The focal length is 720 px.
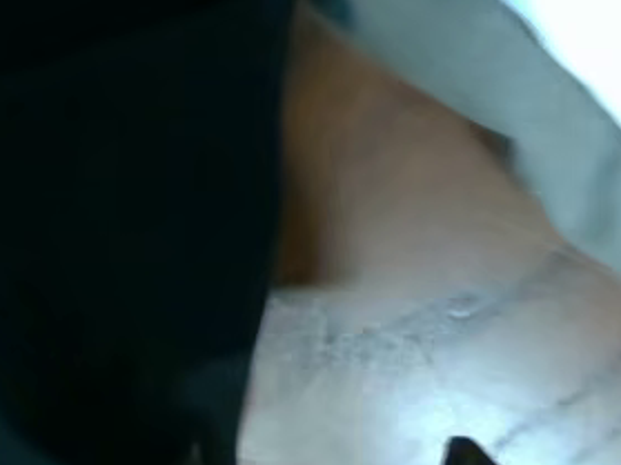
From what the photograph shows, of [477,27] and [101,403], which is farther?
[101,403]

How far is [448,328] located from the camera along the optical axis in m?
0.129

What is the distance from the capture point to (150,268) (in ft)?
0.387

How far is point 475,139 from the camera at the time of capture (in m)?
0.123

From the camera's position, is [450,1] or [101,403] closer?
[450,1]

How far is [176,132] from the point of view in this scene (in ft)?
0.372

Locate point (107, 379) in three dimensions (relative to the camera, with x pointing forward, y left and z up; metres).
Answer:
(0.122, 0.034, -0.025)

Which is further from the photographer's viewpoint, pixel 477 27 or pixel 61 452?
pixel 61 452

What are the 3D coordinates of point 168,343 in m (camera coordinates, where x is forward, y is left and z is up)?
(0.121, 0.024, -0.019)

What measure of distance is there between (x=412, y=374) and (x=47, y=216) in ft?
0.224

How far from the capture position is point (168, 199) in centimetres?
11.6

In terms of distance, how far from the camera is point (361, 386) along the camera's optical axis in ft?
0.428

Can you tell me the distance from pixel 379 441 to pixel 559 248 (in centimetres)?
4.8

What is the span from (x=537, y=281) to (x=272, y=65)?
0.198 ft

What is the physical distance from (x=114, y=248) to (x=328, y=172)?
0.037 metres

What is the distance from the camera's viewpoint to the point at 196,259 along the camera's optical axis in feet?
0.388

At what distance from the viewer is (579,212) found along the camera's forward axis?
0.112 m

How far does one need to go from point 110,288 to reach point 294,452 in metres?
0.045

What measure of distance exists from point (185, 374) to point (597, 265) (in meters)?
0.075

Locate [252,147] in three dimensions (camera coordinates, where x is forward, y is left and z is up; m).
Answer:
(0.115, 0.009, 0.013)

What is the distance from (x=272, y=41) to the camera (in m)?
0.112
